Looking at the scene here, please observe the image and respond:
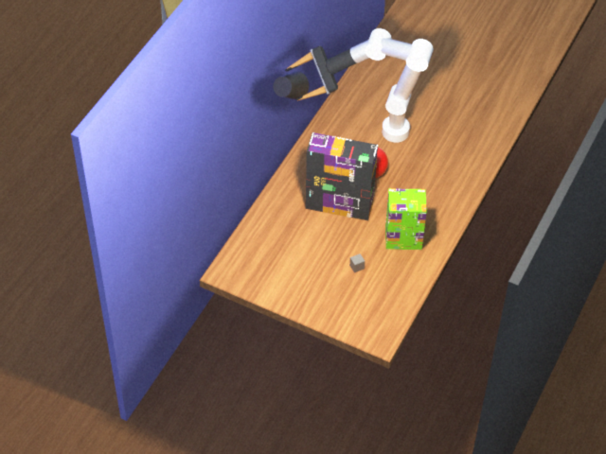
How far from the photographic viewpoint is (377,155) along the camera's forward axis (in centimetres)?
352.0

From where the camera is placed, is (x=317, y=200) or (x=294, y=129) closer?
(x=317, y=200)

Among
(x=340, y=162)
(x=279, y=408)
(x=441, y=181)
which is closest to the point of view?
(x=340, y=162)

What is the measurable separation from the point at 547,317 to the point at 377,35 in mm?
822

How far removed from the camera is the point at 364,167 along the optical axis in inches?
131.33

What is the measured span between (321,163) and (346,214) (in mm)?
186

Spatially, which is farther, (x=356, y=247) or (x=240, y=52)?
(x=240, y=52)

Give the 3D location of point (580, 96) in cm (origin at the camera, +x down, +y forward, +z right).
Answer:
(-46.0, 495.5, 97.5)

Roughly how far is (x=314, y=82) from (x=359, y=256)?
4.198 ft

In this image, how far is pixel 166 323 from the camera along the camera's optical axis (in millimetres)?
4114

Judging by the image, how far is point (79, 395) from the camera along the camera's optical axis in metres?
4.172

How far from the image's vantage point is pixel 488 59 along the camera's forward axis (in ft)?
12.604

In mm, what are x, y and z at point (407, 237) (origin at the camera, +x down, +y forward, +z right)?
(26, 3395, 251)

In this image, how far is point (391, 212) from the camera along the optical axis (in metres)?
3.320

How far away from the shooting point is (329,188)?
3.425 metres

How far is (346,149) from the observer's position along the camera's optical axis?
3.340 metres

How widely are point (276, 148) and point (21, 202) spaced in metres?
0.877

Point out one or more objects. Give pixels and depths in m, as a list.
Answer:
- box (340,176): 3.380 m
- cup (292,85): 3.600 m
